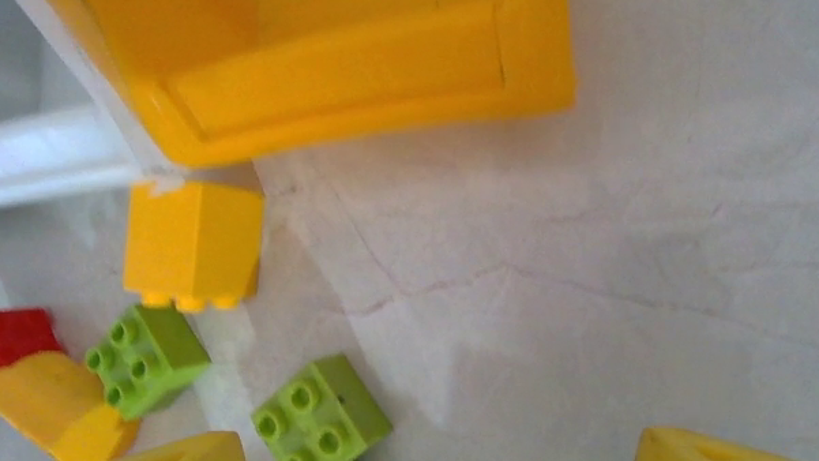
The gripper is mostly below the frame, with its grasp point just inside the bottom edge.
distance gripper fingertips→the yellow brick at (192,244)?
(a) 8.2 centimeters
(b) 16.7 centimeters
(c) 11.7 centimeters
(c)

